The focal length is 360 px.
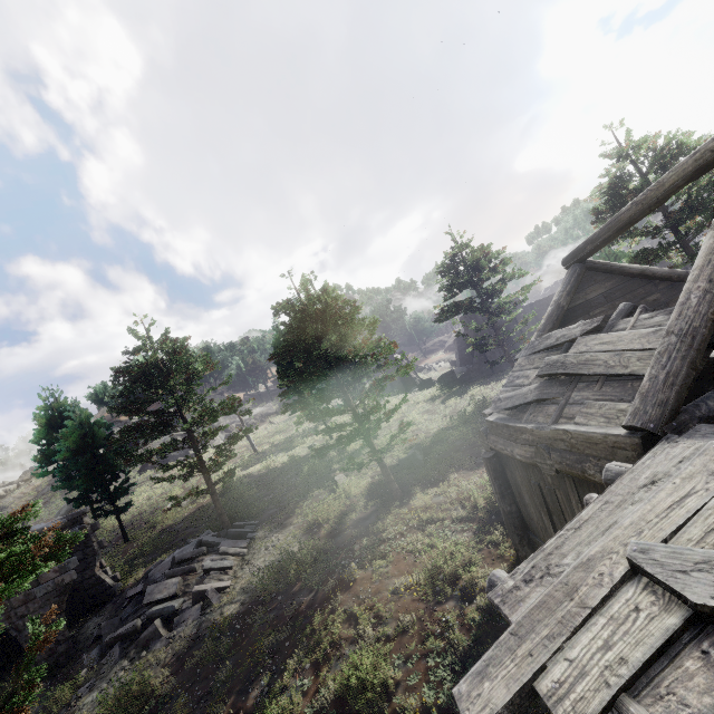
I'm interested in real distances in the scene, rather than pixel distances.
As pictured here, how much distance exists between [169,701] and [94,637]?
6.39 m

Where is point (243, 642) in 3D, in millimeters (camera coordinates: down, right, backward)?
(7891, -3135, -9883)

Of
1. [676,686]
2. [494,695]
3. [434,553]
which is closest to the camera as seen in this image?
[676,686]

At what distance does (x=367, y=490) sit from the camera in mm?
15766

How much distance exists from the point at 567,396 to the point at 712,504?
3.55 meters

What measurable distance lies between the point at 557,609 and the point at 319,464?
64.6 ft

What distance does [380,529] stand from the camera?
12.3 meters

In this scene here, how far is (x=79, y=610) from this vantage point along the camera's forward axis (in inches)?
626

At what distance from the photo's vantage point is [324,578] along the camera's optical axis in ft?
35.7

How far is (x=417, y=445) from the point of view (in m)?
18.0

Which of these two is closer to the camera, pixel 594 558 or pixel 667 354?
pixel 594 558

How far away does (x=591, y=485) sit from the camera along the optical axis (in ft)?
18.2

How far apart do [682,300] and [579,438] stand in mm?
2271

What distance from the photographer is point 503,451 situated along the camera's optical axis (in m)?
7.82

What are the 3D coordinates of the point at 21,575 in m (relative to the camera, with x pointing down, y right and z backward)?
(3.05, -4.68, -4.98)

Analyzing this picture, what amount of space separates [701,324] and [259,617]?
40.6 ft

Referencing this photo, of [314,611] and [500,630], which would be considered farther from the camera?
[314,611]

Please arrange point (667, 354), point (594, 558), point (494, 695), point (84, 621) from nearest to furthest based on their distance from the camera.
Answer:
point (494, 695), point (594, 558), point (667, 354), point (84, 621)

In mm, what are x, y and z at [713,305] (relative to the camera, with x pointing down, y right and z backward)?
(-640, 4395, -4402)

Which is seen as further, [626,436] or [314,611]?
[314,611]

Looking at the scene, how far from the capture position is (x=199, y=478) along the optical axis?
1203 inches

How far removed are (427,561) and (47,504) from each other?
219 feet

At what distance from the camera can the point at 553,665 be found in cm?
261
